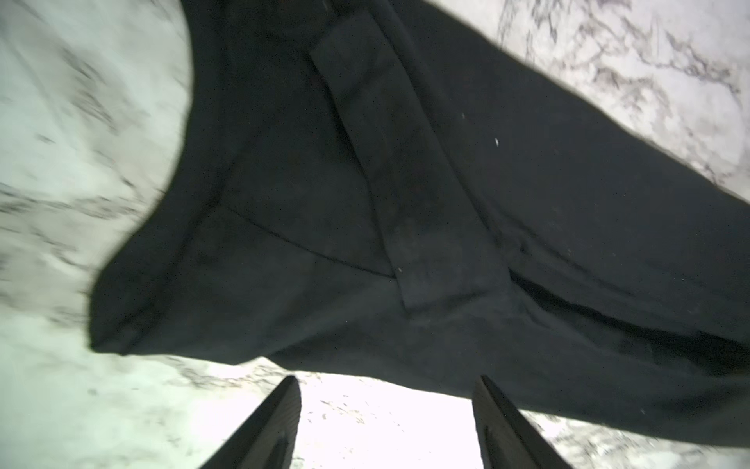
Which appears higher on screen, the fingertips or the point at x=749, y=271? The point at x=749, y=271 is higher in the frame.
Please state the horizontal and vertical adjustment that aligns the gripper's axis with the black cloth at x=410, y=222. The horizontal and vertical correction to target the black cloth at x=410, y=222 is 17 mm to the right and 24 mm up.
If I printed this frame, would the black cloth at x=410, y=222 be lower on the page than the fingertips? No.
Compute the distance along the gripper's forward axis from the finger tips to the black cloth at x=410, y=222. Measured along the approach axis, the fingertips are short of the black cloth at x=410, y=222 by 84 mm.
